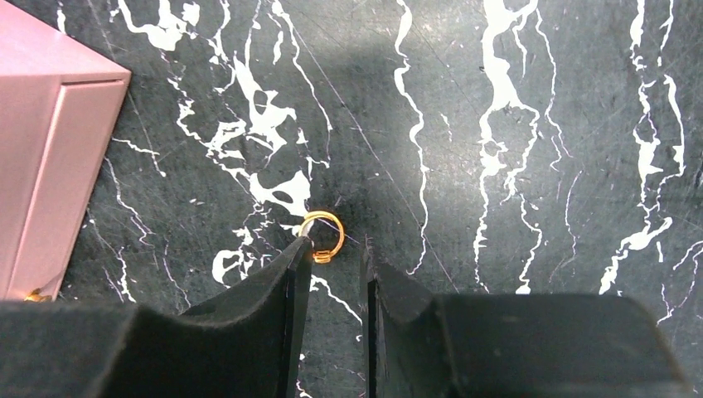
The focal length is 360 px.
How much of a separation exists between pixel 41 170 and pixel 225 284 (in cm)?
9.1

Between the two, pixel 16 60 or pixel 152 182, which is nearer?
pixel 16 60

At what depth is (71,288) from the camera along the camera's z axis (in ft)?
0.626

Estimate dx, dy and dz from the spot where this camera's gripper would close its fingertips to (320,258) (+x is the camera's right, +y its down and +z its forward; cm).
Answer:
(-0.7, 0.9, 2.1)

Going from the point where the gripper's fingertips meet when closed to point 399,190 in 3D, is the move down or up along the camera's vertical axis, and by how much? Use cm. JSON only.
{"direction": "up", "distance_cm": 2.3}

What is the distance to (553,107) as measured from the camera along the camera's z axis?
5.75 inches

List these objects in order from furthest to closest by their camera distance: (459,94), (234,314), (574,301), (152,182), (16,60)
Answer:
(152,182) > (459,94) > (16,60) > (234,314) > (574,301)

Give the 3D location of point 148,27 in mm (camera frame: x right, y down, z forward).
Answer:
(-81, -70, 142)

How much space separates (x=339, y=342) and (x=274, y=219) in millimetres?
78

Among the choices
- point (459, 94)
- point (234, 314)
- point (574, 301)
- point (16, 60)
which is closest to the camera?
point (574, 301)

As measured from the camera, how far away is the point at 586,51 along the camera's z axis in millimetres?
138

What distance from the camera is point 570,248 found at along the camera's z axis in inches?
6.64

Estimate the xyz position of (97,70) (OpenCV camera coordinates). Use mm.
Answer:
(-93, -48, 129)

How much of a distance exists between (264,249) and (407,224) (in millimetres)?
70

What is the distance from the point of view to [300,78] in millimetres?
147

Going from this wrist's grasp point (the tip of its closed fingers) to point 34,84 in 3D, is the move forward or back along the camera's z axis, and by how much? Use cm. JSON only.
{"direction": "back", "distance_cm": 4.4}

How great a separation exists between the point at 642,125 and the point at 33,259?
0.262m

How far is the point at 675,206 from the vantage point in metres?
0.159

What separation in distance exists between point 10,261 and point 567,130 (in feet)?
0.751

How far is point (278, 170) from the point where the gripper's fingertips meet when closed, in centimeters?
4.2

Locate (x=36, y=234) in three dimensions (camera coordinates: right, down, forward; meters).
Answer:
(-0.128, 0.013, 0.144)

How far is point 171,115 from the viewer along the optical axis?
15.5cm

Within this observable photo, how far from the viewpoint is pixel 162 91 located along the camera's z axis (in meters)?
0.151

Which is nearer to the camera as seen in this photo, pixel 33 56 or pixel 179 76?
pixel 33 56

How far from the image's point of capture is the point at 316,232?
0.563ft

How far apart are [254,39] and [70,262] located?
0.150 meters
